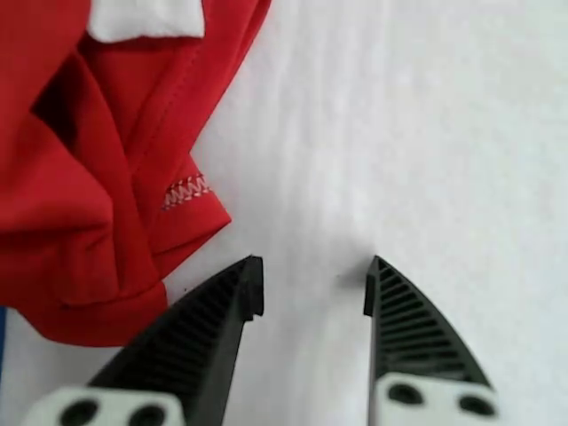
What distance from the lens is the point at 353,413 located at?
130mm

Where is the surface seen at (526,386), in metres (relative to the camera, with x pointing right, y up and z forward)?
(0.072, -0.052, 0.119)

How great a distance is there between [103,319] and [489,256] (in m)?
0.12

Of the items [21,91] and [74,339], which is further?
[74,339]

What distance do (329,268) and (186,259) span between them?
0.156 ft

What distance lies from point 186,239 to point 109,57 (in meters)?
0.06

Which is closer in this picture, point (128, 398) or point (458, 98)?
point (128, 398)

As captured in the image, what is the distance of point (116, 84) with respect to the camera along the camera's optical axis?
0.11 meters

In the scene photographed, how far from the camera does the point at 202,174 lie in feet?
0.42

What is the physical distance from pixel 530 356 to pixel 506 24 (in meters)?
0.09

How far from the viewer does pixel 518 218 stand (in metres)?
0.11

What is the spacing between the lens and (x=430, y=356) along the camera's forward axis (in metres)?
0.08

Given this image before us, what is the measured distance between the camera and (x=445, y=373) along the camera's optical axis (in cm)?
7.7

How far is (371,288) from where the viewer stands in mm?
110

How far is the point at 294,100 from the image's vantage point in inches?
4.78

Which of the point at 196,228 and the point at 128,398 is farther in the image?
the point at 196,228

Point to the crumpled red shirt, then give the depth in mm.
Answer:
(80, 203), 97 mm

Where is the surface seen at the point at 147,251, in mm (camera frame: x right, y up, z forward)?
(-42, -12, 123)
